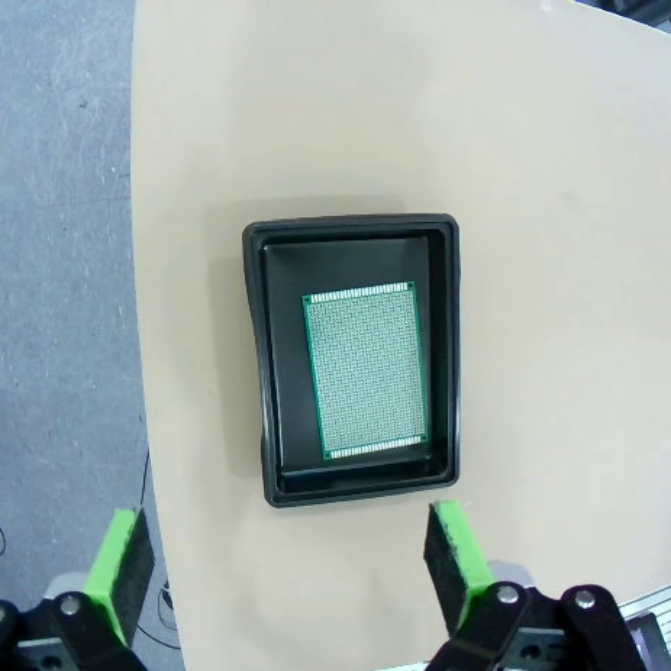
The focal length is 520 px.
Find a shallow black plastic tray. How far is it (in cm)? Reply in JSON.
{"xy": [296, 260], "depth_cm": 34.2}
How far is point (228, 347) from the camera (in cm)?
35.2
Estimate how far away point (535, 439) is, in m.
0.39
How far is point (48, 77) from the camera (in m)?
1.06
